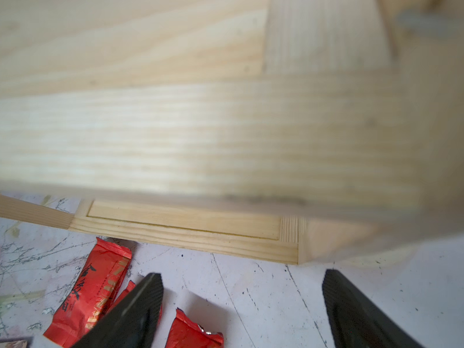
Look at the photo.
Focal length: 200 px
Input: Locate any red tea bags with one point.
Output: <88, 290>
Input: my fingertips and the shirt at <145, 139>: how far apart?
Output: The camera can't see the shirt from here.
